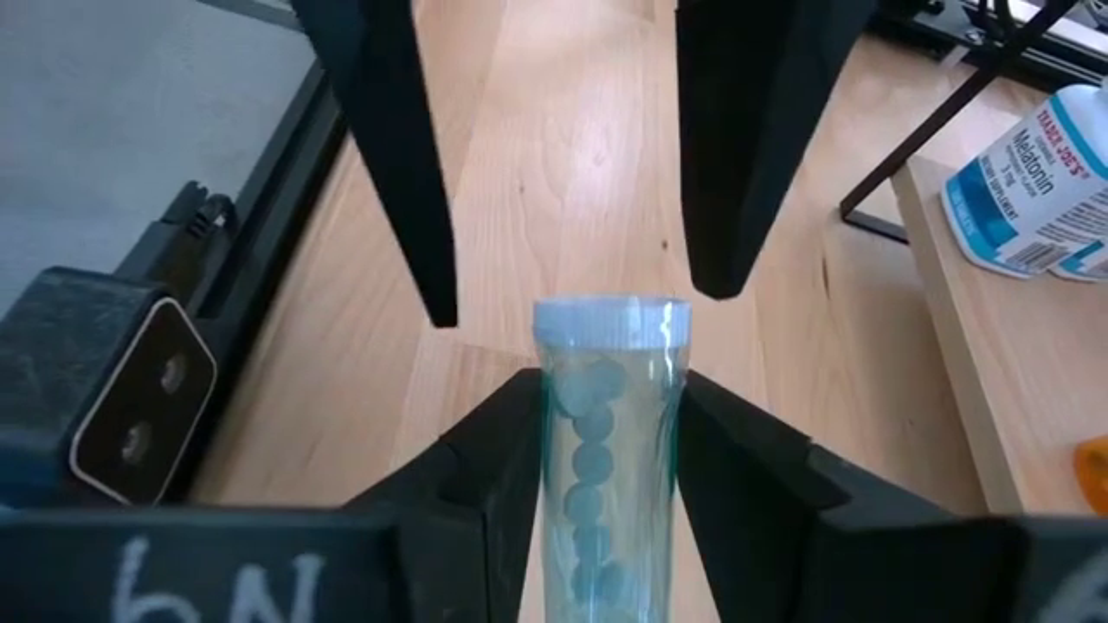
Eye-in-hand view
Compared with the bottle at (1025, 198), does the white cap at (598, 322) have more room between it and the photo's top edge?
Answer: Yes.
A person stands opposite the camera, facing it. Is 'reach left from the bottle at (1025, 198)' the right advice for getting the white cap at (598, 322)?
Answer: No.
Suppose a detector swapped the horizontal pixel positions of the bottle at (1025, 198) and the white cap at (598, 322), with x growing rightward. Would the x-value it gives the white cap at (598, 322) be too large or too small?
Answer: Too large.
In 'the bottle at (1025, 198) is ___ the camera than the white cap at (598, 322)', which phrase, farther from or closer to, would make the sentence wrong?
Answer: Closer to.
